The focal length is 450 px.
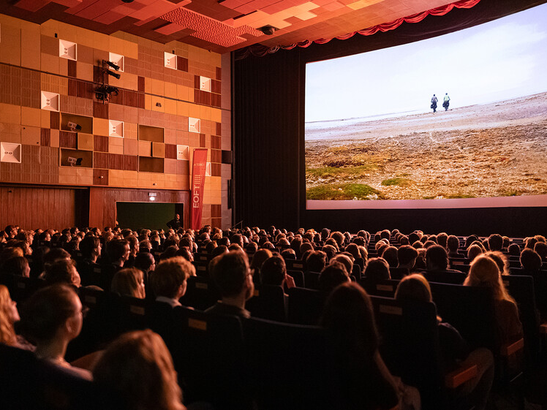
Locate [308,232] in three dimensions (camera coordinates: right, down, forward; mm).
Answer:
(738, 589, 9618)

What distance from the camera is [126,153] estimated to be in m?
15.5

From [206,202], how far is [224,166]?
2.04m

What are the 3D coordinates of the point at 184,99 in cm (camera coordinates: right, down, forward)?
(-331, -395, 1694)

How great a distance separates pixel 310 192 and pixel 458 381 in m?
15.2

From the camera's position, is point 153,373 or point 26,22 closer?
point 153,373

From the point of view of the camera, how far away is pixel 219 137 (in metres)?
18.0

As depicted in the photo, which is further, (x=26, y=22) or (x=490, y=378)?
(x=26, y=22)

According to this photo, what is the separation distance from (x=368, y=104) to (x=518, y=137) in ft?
16.0

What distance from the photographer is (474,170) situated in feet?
44.3

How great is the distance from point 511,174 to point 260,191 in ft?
30.2

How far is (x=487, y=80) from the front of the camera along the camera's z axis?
42.7 ft

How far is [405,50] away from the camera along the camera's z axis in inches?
589

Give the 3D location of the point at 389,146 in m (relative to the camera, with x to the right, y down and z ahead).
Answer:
(3.90, -1.97, 15.23)

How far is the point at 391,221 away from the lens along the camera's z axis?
1555cm

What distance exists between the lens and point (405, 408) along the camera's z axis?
82.8 inches

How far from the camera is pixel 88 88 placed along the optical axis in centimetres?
1468

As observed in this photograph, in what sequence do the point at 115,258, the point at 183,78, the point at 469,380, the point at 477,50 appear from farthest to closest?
the point at 183,78
the point at 477,50
the point at 115,258
the point at 469,380

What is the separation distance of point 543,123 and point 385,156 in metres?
4.76

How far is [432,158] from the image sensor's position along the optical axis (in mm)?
14272

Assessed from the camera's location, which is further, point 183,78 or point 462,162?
point 183,78

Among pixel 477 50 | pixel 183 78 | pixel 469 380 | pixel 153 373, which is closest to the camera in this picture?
pixel 153 373

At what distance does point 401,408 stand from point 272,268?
1574mm
